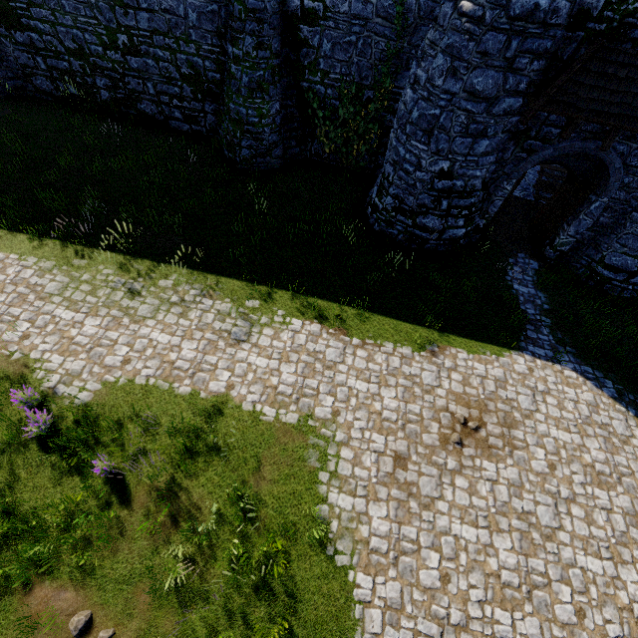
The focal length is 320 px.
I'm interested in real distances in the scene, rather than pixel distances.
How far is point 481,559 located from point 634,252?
11.7 metres

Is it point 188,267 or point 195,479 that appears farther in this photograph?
point 188,267

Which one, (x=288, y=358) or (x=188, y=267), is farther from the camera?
(x=188, y=267)

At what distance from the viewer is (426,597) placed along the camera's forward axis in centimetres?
626

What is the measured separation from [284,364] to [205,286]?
3.64 m

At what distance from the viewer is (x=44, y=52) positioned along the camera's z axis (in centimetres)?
1363

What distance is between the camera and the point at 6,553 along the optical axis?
5.90 metres

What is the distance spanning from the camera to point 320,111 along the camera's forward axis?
1308 cm

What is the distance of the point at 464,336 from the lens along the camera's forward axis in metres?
10.1

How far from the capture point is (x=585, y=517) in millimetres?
7414

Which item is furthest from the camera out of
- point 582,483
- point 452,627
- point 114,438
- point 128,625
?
point 582,483

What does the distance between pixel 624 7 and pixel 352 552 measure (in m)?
13.5

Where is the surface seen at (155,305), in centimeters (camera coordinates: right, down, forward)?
(-480, -39, 934)

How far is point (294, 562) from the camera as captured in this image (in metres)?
6.32

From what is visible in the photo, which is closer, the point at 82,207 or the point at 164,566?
the point at 164,566

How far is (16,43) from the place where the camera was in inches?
535

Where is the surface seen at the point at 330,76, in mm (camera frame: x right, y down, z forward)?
(439, -9286, 12203)

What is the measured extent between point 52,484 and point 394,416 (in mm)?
7659

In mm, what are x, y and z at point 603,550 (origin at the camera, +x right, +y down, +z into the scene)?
(6322, 5148, 7086)

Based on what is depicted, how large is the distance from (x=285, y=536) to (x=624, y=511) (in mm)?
8029

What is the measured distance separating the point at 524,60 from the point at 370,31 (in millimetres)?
5624

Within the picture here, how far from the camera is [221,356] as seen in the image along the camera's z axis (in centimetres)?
866

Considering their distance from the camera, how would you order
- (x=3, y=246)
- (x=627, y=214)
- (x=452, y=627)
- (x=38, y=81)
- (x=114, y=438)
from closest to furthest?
(x=452, y=627), (x=114, y=438), (x=3, y=246), (x=627, y=214), (x=38, y=81)
